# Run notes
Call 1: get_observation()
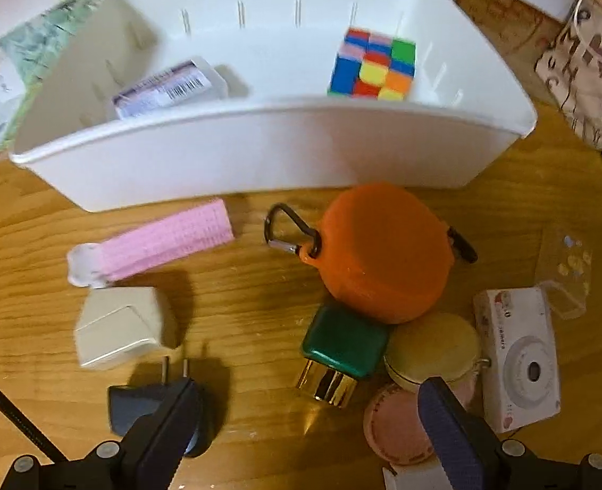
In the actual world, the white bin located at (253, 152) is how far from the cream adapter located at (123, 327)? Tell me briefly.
Looks like 11.4 cm.
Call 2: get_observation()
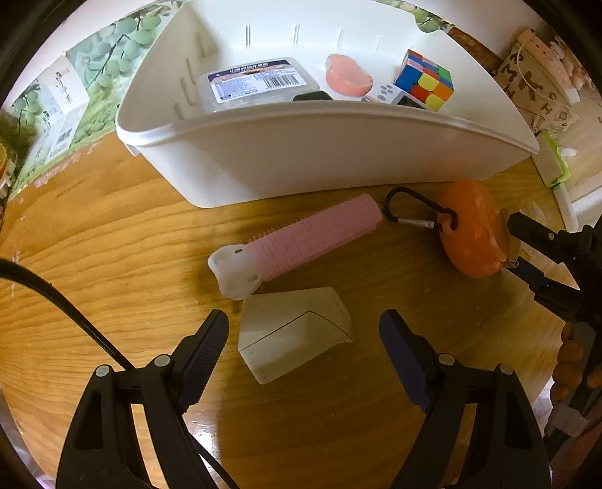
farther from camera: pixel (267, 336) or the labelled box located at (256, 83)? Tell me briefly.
That's the labelled box located at (256, 83).
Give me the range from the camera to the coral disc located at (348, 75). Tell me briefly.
Looks like 17.3 cm.
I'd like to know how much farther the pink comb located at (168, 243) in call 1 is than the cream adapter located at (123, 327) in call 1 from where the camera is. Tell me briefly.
2.4 cm farther.
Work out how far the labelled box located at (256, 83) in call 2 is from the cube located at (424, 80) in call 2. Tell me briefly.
The distance is about 15.6 cm.
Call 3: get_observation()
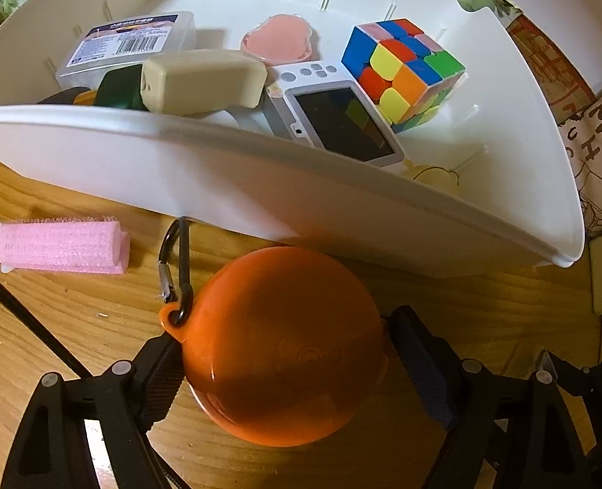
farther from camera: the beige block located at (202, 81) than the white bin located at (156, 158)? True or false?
true
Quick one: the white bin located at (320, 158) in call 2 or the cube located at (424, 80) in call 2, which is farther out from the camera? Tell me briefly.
The cube.
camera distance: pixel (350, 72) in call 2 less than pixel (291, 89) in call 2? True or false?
false
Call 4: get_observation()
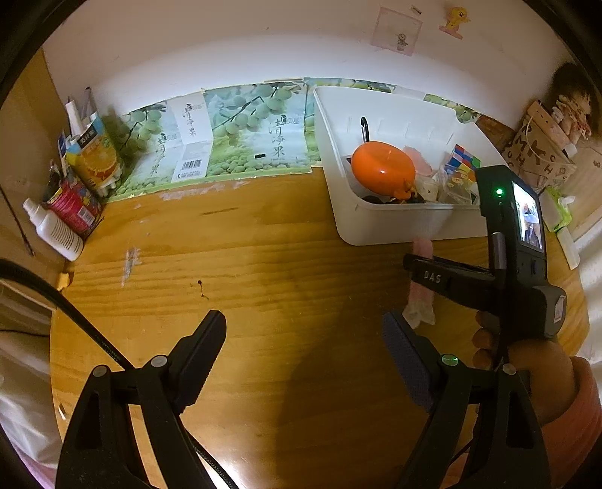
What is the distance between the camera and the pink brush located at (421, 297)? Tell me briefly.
I'd estimate 21.7 cm.
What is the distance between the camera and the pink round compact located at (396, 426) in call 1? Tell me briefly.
14.3 cm, roughly.
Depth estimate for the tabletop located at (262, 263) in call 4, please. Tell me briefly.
Estimated at 24.3 cm.
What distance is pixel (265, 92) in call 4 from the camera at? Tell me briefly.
Somewhere near 27.7 cm.
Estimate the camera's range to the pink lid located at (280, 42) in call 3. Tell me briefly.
The pink lid located at (280, 42) in call 3 sits about 14.6 cm away.
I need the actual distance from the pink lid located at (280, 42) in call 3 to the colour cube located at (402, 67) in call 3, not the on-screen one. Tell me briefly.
That's roughly 8.4 cm.
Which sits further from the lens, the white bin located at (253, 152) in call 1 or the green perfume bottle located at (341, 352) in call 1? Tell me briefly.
Looks like the white bin.
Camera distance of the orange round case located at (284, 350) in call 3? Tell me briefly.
Close to 8.2 cm.
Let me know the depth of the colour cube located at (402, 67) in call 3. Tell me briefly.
About 11.3 cm.
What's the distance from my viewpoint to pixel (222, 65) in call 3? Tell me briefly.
About 10.1 cm.
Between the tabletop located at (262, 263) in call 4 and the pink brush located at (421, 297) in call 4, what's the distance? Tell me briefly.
17.2 cm or so.
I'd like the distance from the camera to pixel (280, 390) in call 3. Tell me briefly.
I'd estimate 8.0 cm.
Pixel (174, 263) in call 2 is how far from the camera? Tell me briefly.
13.1 cm, roughly.
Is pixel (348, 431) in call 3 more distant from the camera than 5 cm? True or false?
true
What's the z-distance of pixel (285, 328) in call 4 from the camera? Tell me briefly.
Close to 21.4 cm.
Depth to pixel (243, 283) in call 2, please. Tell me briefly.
About 10.9 cm from the camera.
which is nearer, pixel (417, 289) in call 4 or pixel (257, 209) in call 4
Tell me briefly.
Pixel (417, 289) in call 4 sits closer.
